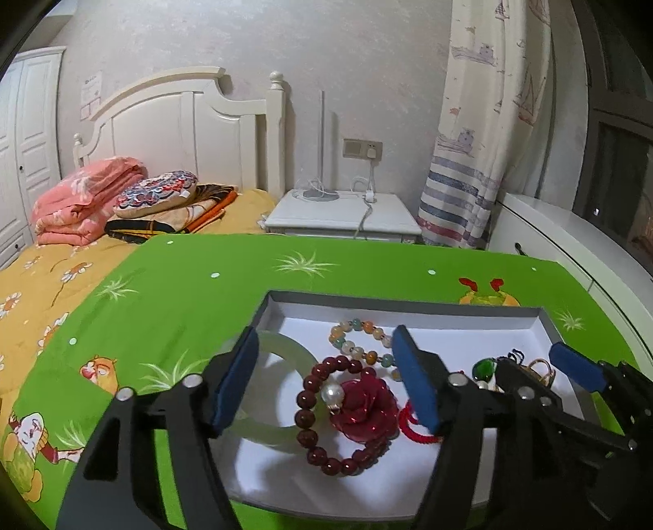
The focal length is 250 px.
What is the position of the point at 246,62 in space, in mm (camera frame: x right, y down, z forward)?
(-356, -930, 812)

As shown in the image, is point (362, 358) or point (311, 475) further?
point (362, 358)

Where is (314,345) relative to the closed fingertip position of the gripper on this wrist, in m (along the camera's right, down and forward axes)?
(-0.009, 0.030, 0.073)

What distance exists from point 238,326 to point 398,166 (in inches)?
42.13

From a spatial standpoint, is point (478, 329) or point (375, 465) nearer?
point (375, 465)

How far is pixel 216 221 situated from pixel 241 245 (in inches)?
22.89

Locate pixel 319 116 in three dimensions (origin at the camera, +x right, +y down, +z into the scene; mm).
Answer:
(-25, -659, 955)

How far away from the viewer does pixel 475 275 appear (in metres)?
0.30

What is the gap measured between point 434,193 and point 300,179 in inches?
23.86

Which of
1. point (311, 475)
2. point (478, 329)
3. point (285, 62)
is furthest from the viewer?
point (285, 62)

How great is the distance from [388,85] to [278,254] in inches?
39.27

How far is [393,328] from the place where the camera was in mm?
220

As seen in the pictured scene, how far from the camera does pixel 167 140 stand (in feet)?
3.17

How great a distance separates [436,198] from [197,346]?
2.813 ft

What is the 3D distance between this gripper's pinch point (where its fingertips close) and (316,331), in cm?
8.9

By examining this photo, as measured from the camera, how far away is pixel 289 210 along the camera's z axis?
0.90 m

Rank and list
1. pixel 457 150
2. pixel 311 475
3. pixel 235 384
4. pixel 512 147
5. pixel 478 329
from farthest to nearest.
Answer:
pixel 457 150 > pixel 512 147 > pixel 478 329 > pixel 311 475 > pixel 235 384

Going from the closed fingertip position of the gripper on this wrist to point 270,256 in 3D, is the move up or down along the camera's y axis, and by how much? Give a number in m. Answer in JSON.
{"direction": "up", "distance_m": 0.050}

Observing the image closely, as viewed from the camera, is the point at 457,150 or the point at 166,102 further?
the point at 166,102

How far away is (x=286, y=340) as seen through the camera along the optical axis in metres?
0.16

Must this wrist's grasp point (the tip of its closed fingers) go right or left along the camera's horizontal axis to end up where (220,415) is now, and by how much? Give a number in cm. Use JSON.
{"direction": "left", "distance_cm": 3.2}

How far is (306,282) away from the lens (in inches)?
11.12

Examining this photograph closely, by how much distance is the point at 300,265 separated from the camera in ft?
1.02

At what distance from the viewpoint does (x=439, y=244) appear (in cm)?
84.5

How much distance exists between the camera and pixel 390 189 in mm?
1117

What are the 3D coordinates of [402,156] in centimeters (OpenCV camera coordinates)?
(34.9, -51.0, 103.0)

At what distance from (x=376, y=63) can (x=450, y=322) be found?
3.655 ft
